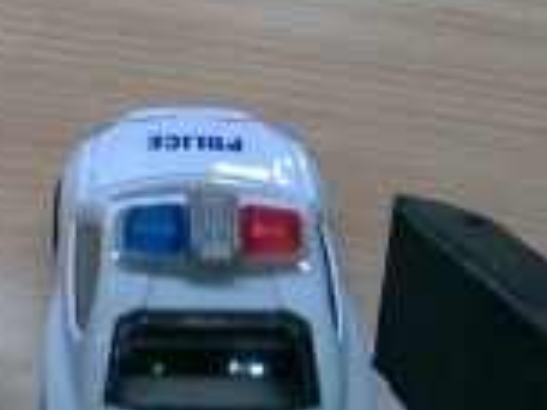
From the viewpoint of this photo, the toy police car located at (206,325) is 9.1 centimeters away.
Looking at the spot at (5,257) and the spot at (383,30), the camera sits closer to the spot at (5,257).
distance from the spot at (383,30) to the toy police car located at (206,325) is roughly 9.3 centimeters
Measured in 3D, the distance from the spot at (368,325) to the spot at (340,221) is 2.1 centimeters.
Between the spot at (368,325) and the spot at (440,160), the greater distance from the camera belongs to the spot at (440,160).
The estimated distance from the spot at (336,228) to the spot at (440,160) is 2.5 centimeters.
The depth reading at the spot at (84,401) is 8.7 centimeters.
